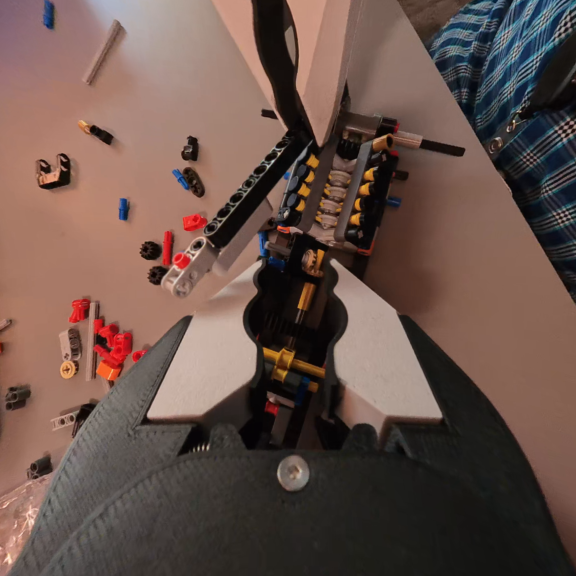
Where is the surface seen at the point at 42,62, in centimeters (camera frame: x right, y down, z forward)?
(-21.4, -19.8, 23.9)

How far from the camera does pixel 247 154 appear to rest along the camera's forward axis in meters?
0.18

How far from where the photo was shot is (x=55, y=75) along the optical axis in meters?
0.23

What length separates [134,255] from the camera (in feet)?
0.65

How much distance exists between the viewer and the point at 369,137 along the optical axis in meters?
0.14

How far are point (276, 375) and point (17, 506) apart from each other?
0.22 m

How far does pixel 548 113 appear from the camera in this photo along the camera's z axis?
13.3cm

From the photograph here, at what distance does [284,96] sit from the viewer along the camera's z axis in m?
0.11

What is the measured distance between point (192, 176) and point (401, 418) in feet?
0.63

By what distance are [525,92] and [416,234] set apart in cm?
10.1

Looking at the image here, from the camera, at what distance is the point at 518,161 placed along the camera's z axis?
15.7cm

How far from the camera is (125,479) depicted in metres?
0.05

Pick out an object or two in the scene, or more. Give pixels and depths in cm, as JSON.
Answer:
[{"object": "bench", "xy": [458, 281], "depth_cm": 14.5}, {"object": "part-built model", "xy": [339, 196], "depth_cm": 13.8}]

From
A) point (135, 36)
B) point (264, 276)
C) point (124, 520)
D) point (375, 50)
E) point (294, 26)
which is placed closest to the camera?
point (124, 520)

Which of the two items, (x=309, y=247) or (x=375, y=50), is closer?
(x=309, y=247)

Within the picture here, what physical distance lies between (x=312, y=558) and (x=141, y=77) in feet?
0.96

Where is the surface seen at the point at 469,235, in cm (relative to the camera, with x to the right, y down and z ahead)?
(10.3, -3.0, 14.6)

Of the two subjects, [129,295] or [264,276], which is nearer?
[264,276]
